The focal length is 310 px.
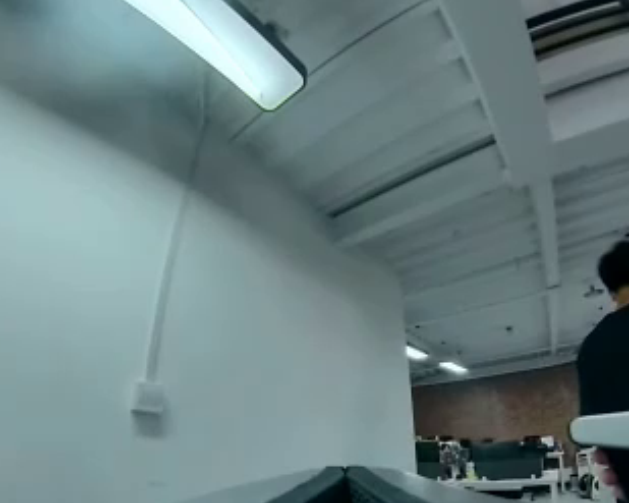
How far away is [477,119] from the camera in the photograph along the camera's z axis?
1.465 meters

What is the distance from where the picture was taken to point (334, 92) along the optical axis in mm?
1422

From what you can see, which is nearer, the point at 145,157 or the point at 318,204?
the point at 145,157

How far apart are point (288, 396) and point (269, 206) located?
1004 millimetres

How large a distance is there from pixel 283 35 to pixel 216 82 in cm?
37.8

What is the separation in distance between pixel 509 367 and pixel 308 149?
4937mm

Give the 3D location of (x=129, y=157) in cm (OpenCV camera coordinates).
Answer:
(-72.8, -39.1, 114.7)

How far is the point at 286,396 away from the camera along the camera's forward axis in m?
1.275

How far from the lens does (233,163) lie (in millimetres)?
1608

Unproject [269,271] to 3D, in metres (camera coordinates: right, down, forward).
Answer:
(-0.222, 0.097, 1.518)

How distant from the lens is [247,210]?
1.560 metres

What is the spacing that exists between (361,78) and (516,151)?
0.810 m

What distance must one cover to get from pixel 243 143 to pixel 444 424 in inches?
210.32

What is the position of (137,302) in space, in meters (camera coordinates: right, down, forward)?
(-0.600, 0.152, 0.962)

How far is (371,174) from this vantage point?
1864 millimetres

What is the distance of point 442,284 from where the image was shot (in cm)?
305.9

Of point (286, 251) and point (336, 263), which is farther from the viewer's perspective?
point (336, 263)

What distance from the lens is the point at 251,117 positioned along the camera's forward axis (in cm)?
154.0

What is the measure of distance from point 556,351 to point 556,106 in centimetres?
475.7

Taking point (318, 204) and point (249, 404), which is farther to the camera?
point (318, 204)

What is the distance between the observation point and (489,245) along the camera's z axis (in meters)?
2.429

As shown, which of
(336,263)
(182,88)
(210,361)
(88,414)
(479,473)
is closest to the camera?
(88,414)

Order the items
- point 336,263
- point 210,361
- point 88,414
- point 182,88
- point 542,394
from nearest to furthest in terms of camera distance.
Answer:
1. point 88,414
2. point 210,361
3. point 182,88
4. point 336,263
5. point 542,394
